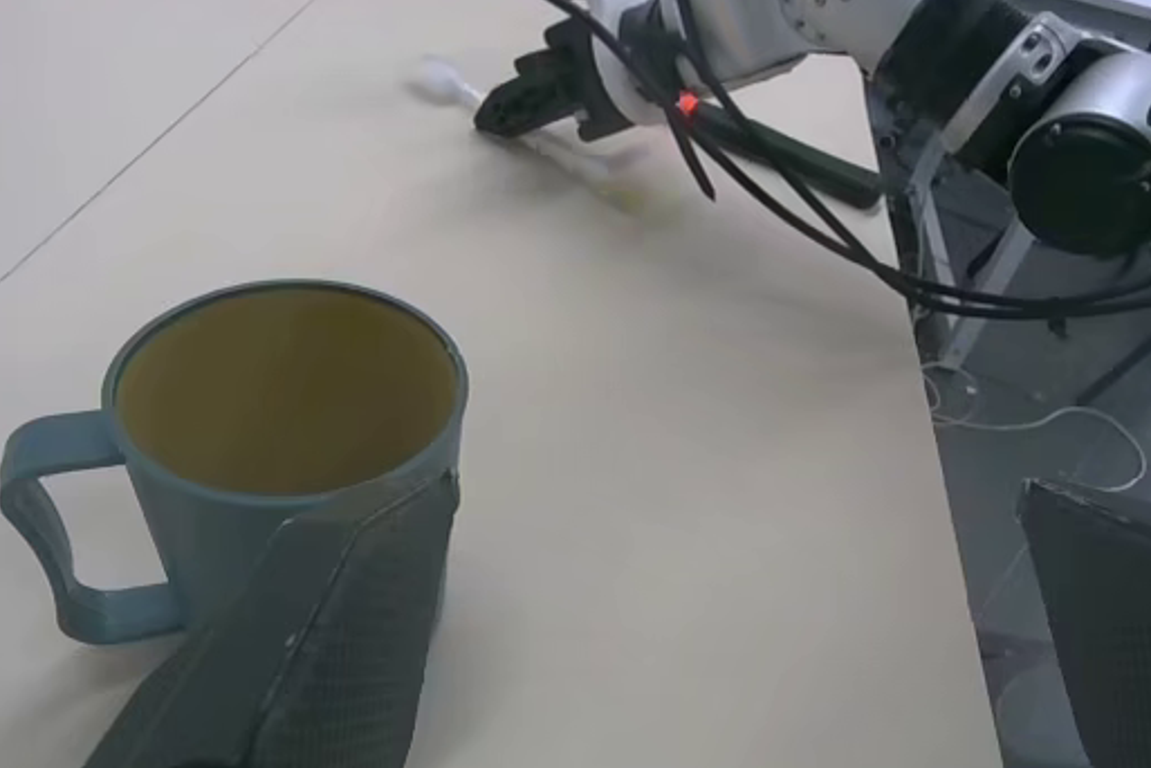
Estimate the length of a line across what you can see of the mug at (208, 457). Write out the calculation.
Real size ≈ 10.6 cm
Edge pixels: (9, 519), (465, 378)
Apparent size = √((465 - 9)² + (519 - 378)²) = 477 px
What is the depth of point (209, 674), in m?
0.06
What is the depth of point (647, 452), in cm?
33.3
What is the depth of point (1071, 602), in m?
0.09
